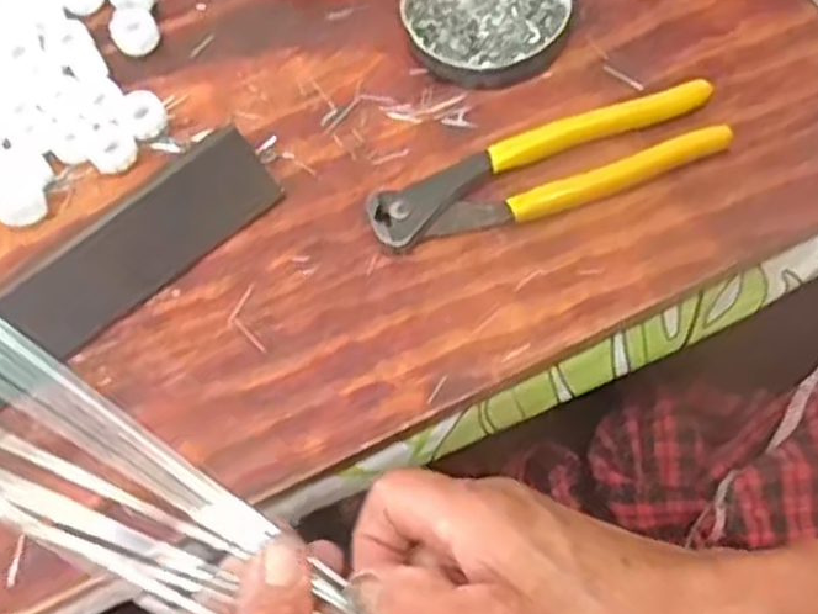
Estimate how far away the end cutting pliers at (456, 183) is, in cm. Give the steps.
Edge pixels: (366, 207), (709, 101)
Physical size across the line of sight ≈ 16.3 cm
Size in the image = sqrt((709 - 366)^2 + (207 - 101)^2) = 359 px
Focal length ≈ 930 px
Depth = focal length * physical size / size in the image = 930 * 16.3 / 359 = 42.2 cm
